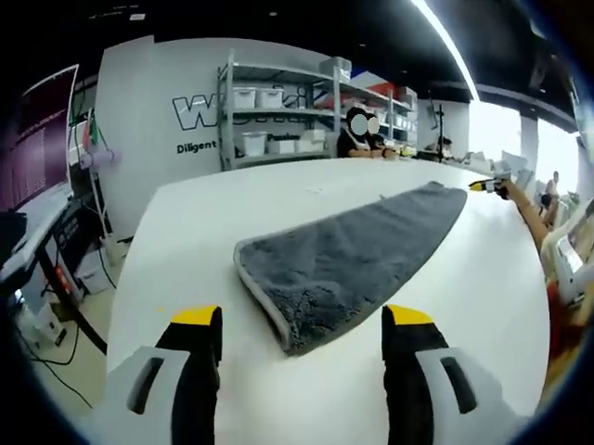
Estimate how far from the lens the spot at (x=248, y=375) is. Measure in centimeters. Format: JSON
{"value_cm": 10.5}
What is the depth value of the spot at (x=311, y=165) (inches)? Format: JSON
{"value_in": 38.7}
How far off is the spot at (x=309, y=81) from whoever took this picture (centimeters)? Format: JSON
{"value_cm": 233.7}
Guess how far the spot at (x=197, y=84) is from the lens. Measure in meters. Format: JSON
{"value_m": 1.761}
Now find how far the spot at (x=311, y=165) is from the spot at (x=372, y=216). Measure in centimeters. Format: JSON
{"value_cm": 71.3}
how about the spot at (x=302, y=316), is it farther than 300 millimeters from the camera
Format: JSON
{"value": false}
